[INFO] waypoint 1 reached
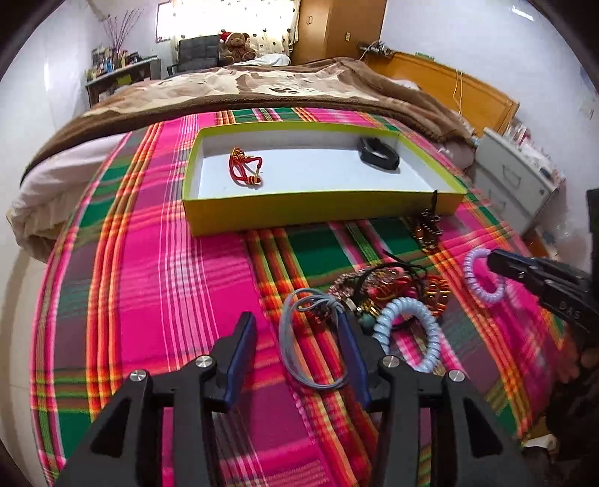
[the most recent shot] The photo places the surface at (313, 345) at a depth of twelve centimetres.
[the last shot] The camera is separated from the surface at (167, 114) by forty centimetres.
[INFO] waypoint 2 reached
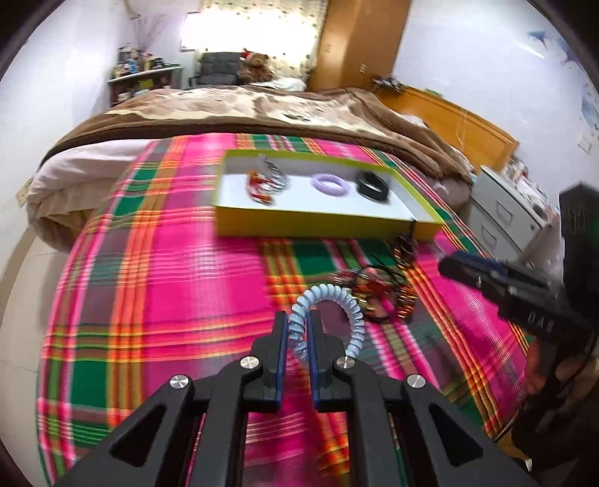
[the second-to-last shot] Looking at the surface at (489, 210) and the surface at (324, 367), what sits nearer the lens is the surface at (324, 367).
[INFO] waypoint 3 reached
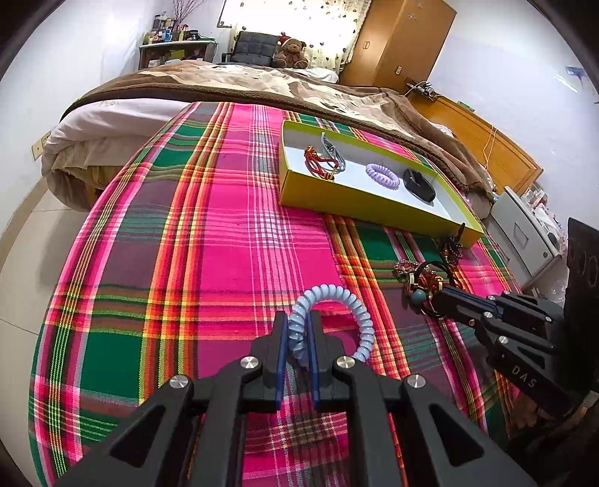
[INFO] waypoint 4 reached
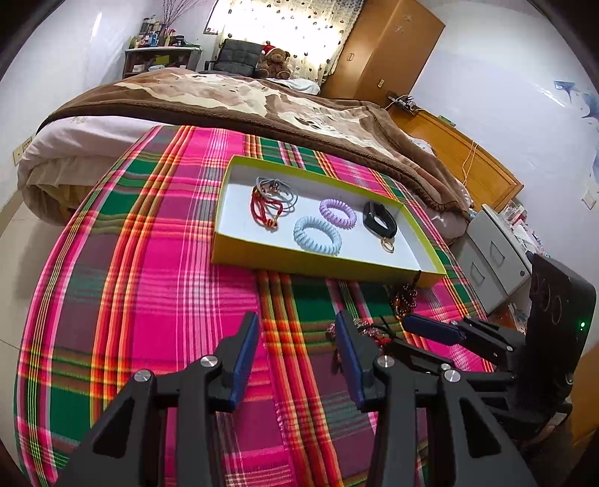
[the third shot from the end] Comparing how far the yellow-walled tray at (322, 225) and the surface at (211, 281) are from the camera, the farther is the yellow-walled tray at (322, 225).
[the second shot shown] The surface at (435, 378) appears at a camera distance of fourteen centimetres.
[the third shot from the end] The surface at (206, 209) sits twenty-four centimetres from the camera.
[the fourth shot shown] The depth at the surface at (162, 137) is thirty centimetres.
